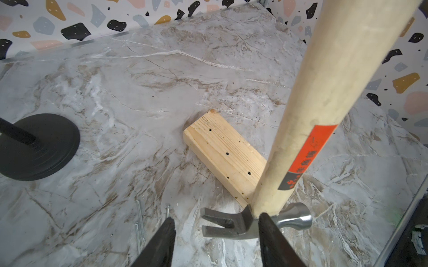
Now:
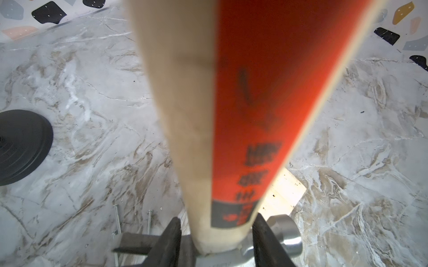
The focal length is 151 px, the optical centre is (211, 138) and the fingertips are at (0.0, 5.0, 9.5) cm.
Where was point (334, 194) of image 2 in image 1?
[314, 196]
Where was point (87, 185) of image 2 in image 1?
[111, 182]
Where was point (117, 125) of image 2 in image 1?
[138, 132]
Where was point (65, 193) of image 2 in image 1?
[91, 189]
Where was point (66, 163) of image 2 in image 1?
[92, 163]
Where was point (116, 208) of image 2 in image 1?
[139, 203]
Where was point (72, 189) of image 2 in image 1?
[98, 185]
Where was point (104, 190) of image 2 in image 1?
[127, 187]
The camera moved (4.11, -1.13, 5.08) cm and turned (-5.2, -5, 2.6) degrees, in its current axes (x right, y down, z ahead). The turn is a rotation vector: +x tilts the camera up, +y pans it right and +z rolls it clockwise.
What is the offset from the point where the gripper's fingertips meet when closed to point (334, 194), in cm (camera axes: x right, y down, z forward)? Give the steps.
Match in image 1: (314, 196)
Lens distortion: small, but non-square pixels can throw off triangulation
Estimated depth ≈ 23.0 cm
Right of the camera ≈ 18.9 cm
Down from the camera ≈ 7.9 cm
From the fingertips = (right, down, depth) − fingertips = (18.9, 7.9, 23.0) − (0.0, 5.0, 9.5) = (18.9, 2.9, 13.5) cm
If I closed now, would that point be between the fingertips? no
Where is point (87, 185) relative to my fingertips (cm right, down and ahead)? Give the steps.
Match in image 1: (111, 182)
Lens distortion: small
Without the rotation = (111, 182) rotated by (5.2, 5, -2.6) degrees = (133, 170)
Disparity in x = 133 − 87 = 46 px
Pixels from centre = 133 − 211 = -78 px
Depth = (focal length × move right − pixels from centre × move ahead) / disparity = (151 × 4.11 − (-78) × 5.08) / 46 = (620.61 − (-396.24)) / 46 = 1016.85 / 46 = 22.1 cm
Right of the camera ≈ -18.2 cm
Down from the camera ≈ 6.4 cm
From the fingertips = (right, down, depth) − fingertips = (-18.2, 6.4, 22.1) − (0.0, 5.0, 9.5) = (-18.2, 1.4, 12.6) cm
If I closed now, would that point be between the fingertips? no
